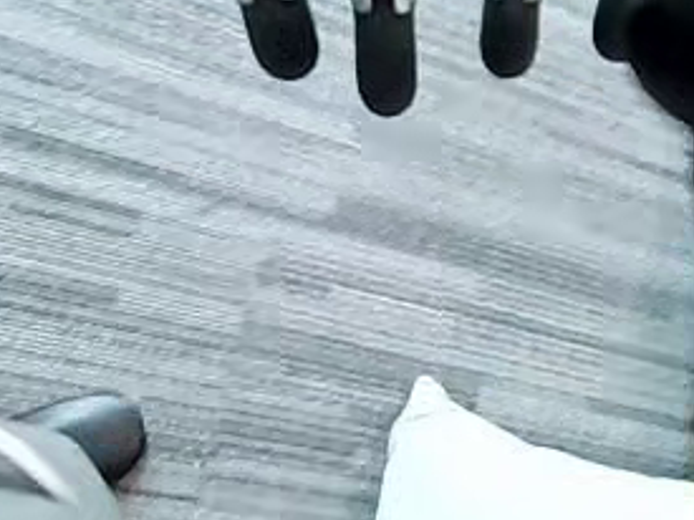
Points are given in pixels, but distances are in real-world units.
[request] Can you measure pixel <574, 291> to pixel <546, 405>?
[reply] They're about 109 mm apart.
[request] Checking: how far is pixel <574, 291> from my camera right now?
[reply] 691 mm or so.
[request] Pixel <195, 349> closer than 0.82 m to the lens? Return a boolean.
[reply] true
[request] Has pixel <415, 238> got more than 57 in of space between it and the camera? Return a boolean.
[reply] false
